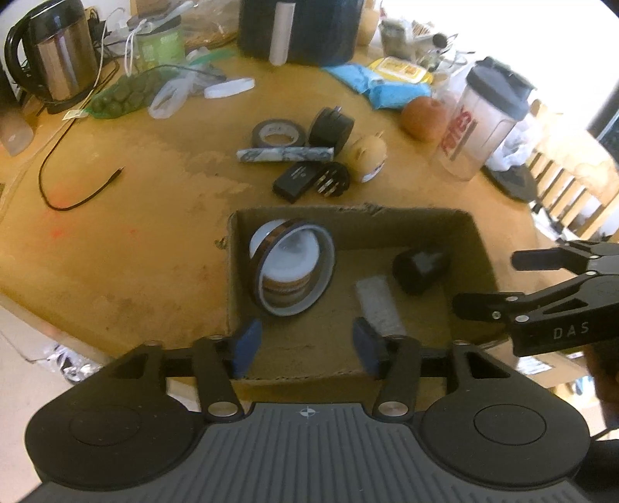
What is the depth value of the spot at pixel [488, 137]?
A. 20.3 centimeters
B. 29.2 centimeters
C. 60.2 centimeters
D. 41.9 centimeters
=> B
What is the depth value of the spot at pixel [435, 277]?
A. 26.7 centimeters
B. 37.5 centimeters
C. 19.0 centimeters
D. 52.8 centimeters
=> A
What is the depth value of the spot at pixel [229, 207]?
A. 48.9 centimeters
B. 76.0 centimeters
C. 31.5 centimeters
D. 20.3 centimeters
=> C
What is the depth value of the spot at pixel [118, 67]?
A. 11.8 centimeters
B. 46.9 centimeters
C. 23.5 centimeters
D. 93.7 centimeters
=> B
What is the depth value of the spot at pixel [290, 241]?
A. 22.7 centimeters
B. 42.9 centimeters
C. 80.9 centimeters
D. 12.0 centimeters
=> A
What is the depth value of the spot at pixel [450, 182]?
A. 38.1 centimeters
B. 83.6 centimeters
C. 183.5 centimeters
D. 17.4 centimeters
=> A
